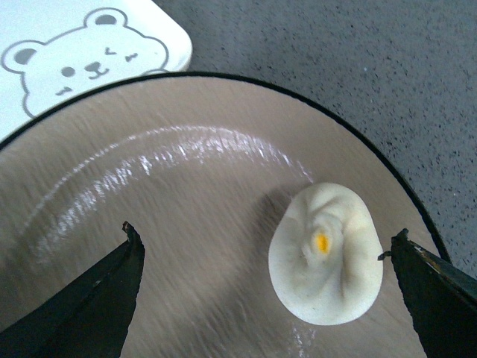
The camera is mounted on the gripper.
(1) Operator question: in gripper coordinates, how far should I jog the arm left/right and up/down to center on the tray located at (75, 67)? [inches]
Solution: 5.3 inches to the left, then 1.3 inches up
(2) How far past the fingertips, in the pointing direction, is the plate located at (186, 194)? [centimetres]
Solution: about 5.8 centimetres
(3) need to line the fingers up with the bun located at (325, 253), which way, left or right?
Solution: right
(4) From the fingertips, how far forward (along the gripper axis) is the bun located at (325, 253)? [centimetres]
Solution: about 1.4 centimetres
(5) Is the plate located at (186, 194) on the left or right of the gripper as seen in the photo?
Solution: left
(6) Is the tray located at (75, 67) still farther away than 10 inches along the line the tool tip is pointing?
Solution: nope
